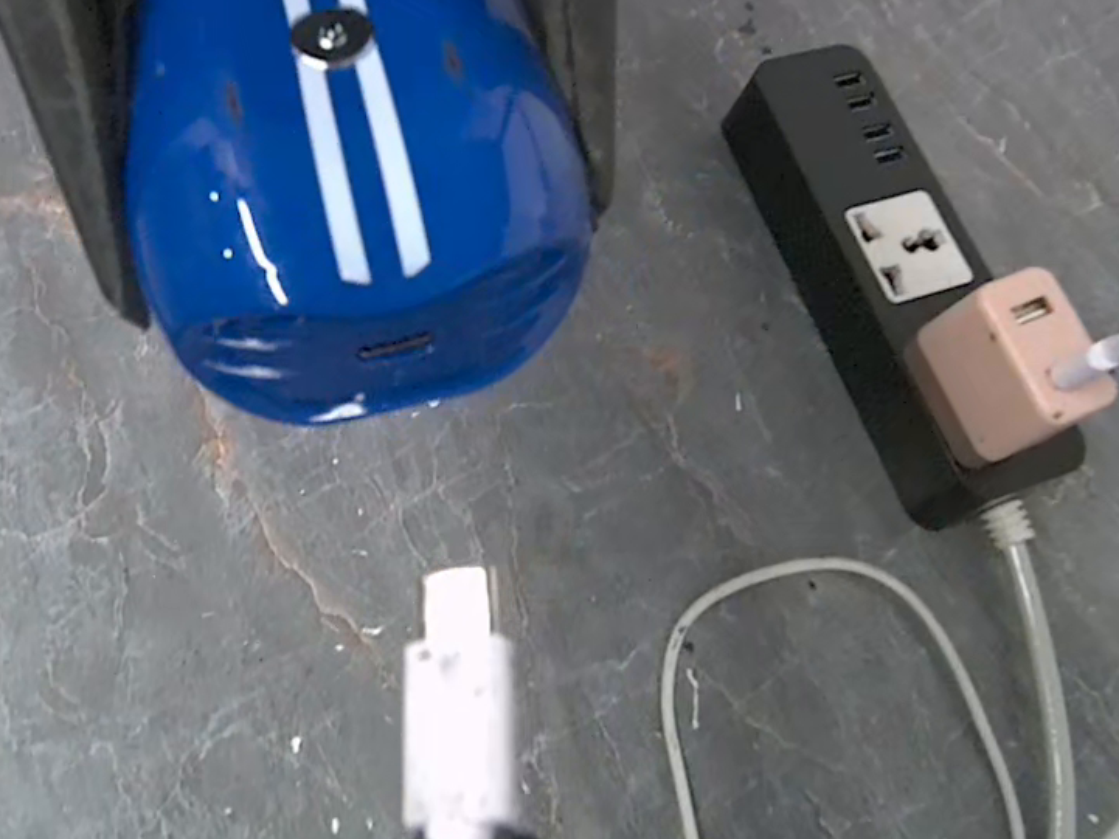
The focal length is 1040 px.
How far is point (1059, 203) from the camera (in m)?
0.41
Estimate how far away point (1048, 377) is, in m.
0.28
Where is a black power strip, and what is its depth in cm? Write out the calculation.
Position in the image: (854, 203)
Endpoints: (815, 322), (969, 238)
Size in pixels = sqrt((969 - 815)^2 + (322 - 238)^2) = 175 px
Physical size: about 5.7 cm
Distance from the camera = focal length * physical size / size in pixels = 1040 * 5.7 / 175 = 33.9 cm
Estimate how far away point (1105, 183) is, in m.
0.41
